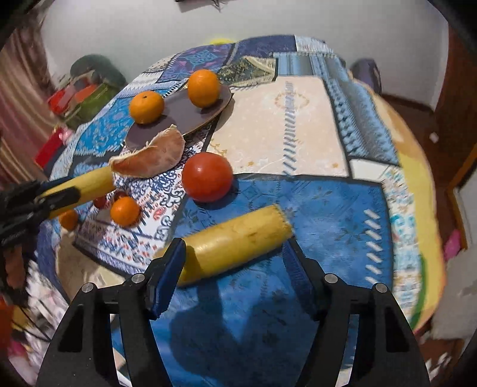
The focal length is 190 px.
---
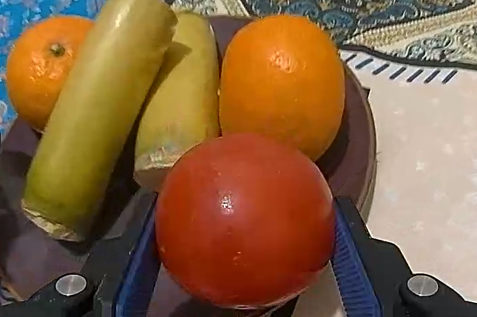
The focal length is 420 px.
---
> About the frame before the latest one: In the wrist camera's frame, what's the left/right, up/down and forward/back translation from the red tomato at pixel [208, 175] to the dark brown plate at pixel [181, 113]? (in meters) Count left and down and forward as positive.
0.068, -0.127, 0.131
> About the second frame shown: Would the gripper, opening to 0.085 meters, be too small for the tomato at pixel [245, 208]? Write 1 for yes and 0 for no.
0
